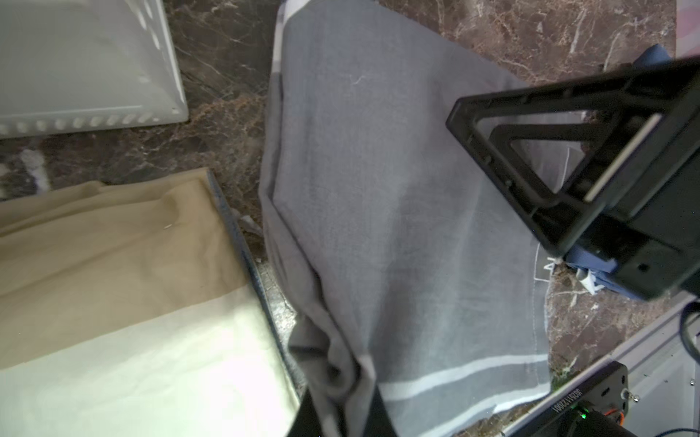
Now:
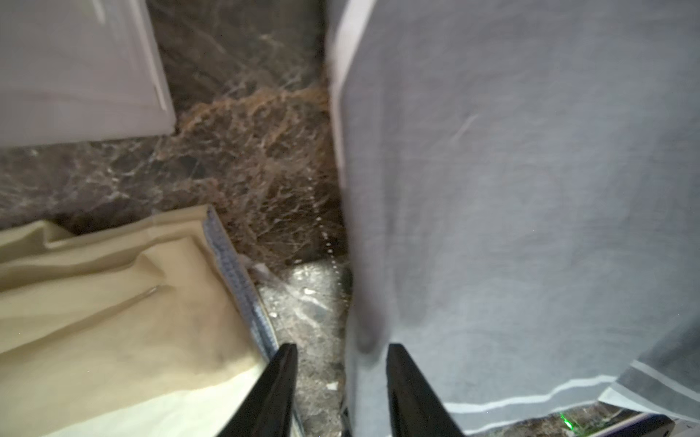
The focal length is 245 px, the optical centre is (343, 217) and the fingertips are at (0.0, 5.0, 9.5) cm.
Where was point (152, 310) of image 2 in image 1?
[170, 234]
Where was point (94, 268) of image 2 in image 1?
[132, 201]
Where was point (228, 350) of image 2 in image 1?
[226, 265]
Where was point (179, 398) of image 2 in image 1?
[189, 312]
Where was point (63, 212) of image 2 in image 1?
[106, 177]
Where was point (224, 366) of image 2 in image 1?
[223, 279]
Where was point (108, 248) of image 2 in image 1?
[139, 192]
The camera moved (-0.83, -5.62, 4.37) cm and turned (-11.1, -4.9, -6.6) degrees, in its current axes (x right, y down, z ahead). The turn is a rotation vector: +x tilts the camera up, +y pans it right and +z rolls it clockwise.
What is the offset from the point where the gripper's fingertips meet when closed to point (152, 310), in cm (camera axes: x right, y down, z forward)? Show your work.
Match in image 1: (170, 234)
Lens distortion: small
Corrected for the turn = (170, 234) rotated by (11.1, 4.9, 6.6) degrees = (200, 169)
Disparity in y = 169 - 310 = -141 px
Pixels from centre = 169 - 217 = -48 px
Depth = (focal length · move down - pixels from centre · move ahead) / disparity = (245 · (-5.62) - (-48) · 4.37) / (-141) = (-1376.9 - (-209.76)) / (-141) = -1167.14 / (-141) = 8.3 cm
Right of the camera ≈ -6.5 cm
Down from the camera ≈ 3.0 cm
Offset = (right, down, depth) - fingertips = (-6.5, 3.0, 8.3) - (0.0, 5.0, 9.5) = (-6.5, -2.0, -1.2) cm
Is that point where the fingertips would close? no
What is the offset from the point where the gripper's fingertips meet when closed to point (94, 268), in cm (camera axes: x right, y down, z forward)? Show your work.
Match in image 1: (132, 201)
Lens distortion: small
Corrected for the turn = (132, 201) rotated by (11.1, 4.9, 6.6) degrees = (164, 132)
Disparity in y = 132 - 268 = -136 px
Pixels from centre = 132 - 217 = -85 px
Depth = (focal length · move down - pixels from centre · move ahead) / disparity = (245 · (-5.62) - (-85) · 4.37) / (-136) = (-1376.9 - (-371.45)) / (-136) = -1005.45 / (-136) = 7.4 cm
Right of the camera = (x - centre x) · depth / focal length = (94 - 343) · 7.4 / 245 = -7.5 cm
Down from the camera = (y - centre y) · depth / focal length = (268 - 217) · 7.4 / 245 = 1.5 cm
Offset = (right, down, depth) - fingertips = (-7.5, 1.5, 7.4) - (0.0, 5.0, 9.5) = (-7.5, -3.5, -2.1) cm
Is that point where the fingertips would close? no
